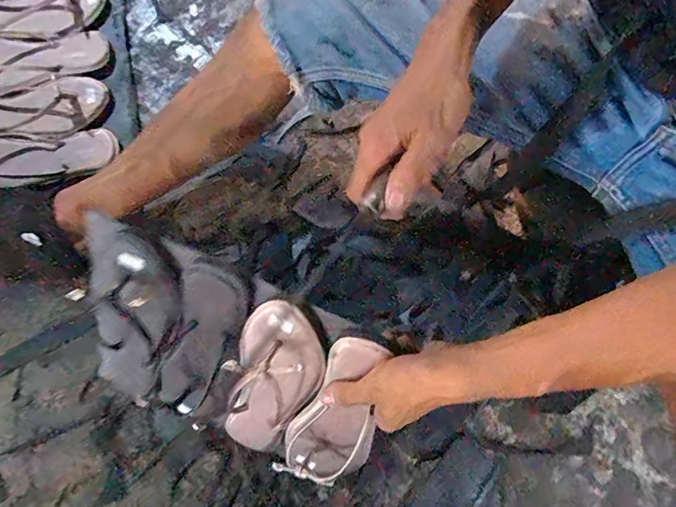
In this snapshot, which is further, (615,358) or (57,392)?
(57,392)

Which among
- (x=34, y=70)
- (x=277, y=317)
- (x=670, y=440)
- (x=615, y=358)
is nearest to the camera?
(x=615, y=358)

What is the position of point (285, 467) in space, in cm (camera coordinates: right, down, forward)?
(-5.7, 23.5, 45.1)

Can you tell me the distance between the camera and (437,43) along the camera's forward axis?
31.9 centimetres

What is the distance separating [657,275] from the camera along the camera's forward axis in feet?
0.942

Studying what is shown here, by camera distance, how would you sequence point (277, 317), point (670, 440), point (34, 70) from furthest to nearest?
point (34, 70) > point (670, 440) > point (277, 317)

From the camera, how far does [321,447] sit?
18.27 inches

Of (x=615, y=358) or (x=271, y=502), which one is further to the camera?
(x=271, y=502)

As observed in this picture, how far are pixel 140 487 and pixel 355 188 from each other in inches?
19.00

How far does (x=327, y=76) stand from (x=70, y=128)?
0.417 m

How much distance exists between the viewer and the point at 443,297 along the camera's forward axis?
577 millimetres

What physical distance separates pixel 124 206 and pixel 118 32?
0.319m

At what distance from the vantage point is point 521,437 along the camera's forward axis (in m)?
0.523

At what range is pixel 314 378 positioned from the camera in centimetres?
42.5

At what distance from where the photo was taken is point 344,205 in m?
0.598

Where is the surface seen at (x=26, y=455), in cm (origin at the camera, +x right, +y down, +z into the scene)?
(-39.9, 26.0, 54.2)

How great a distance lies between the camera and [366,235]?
60.0 cm

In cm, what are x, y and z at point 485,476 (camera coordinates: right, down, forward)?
(18.8, 28.3, 51.1)

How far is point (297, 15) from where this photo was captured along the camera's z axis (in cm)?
42.8

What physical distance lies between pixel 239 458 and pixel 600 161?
0.541 m

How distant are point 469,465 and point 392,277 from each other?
26.4 centimetres

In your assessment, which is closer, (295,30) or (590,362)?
(590,362)

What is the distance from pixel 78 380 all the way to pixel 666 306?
0.658 meters
